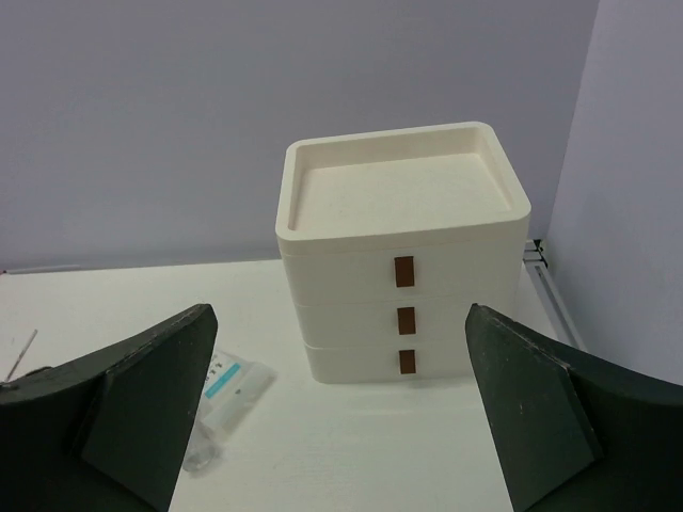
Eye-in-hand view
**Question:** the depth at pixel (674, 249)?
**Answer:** 43.9cm

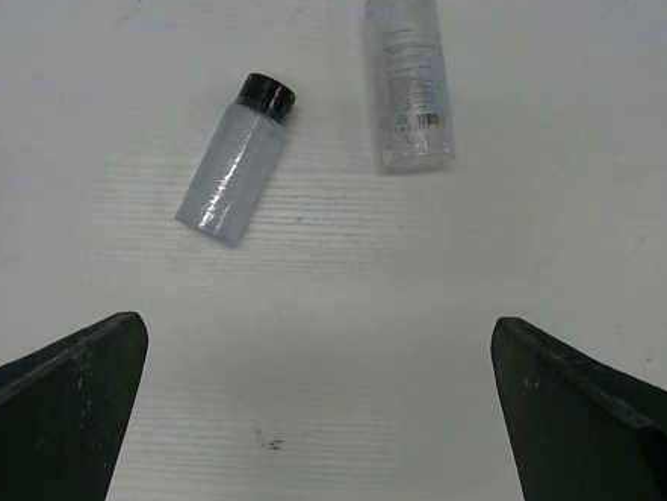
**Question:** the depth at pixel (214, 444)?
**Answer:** 33.2cm

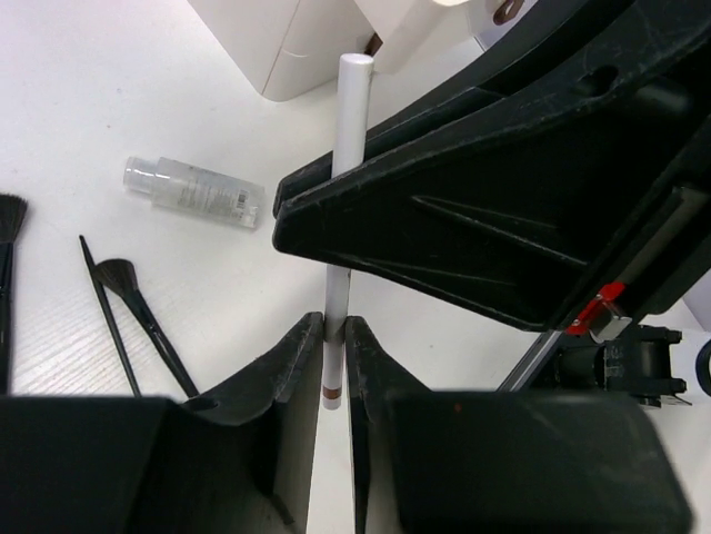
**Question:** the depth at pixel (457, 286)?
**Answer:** 12.0cm

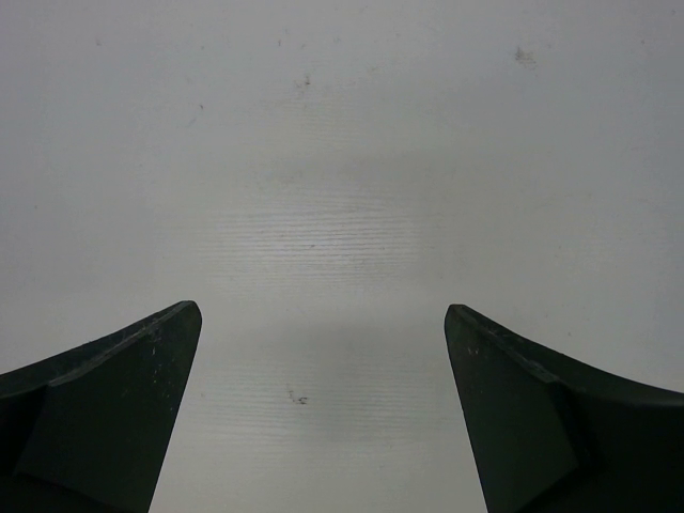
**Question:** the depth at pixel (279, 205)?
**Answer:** 35.8cm

